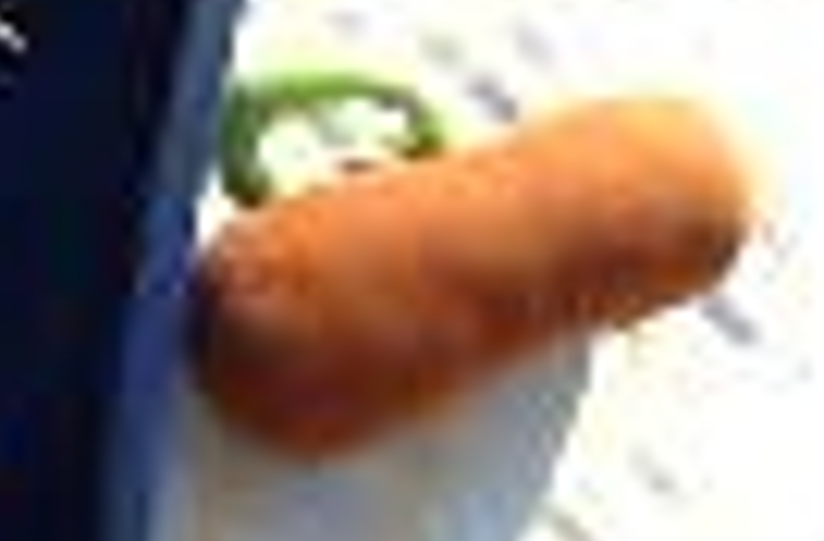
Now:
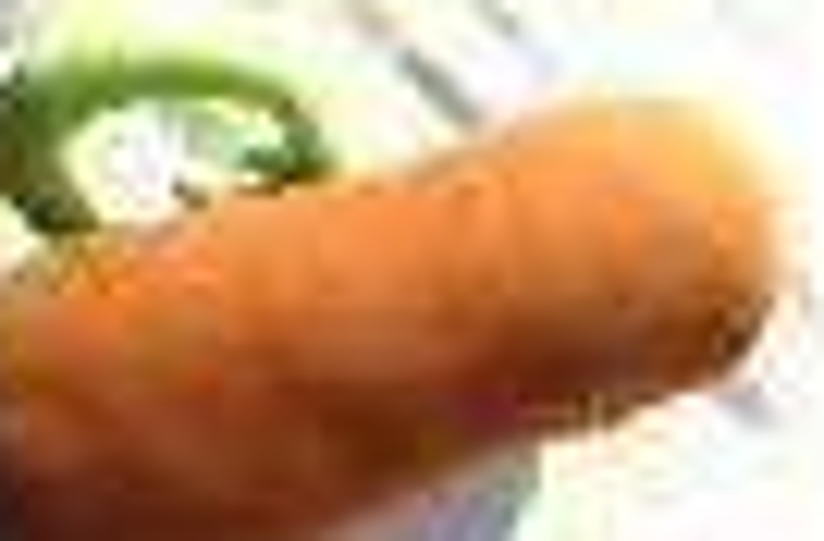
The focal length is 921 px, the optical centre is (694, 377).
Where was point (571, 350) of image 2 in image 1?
[627, 250]
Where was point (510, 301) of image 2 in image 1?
[587, 214]
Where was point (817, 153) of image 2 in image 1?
[773, 136]
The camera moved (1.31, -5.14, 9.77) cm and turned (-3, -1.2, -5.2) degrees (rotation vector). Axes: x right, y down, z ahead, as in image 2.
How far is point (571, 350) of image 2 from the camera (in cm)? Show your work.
Match in image 1: (627, 250)
Lens distortion: small
Without the rotation = (627, 250) rotated by (3, 1.2, 5.2) degrees = (660, 196)
Parallax in y = 196 − 350 = -154 px
Pixels from centre = 196 − 377 = -181 px
Depth = (focal length × move down − pixels from centre × move ahead) ÷ parallax = (921 × (-5.14) − (-181) × 9.77) ÷ (-154) = (-4733.94 − (-1768.37)) ÷ (-154) = -2965.57 ÷ (-154) = 19.3 cm
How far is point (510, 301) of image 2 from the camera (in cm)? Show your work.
Match in image 1: (587, 214)
Lens distortion: small
Without the rotation = (587, 214) rotated by (3, 1.2, 5.2) degrees = (623, 156)
Parallax in y = 156 − 301 = -145 px
Pixels from centre = 156 − 377 = -221 px
Depth = (focal length × move down − pixels from centre × move ahead) ÷ parallax = (921 × (-5.14) − (-221) × 9.77) ÷ (-145) = (-4733.94 − (-2159.17)) ÷ (-145) = -2574.77 ÷ (-145) = 17.8 cm
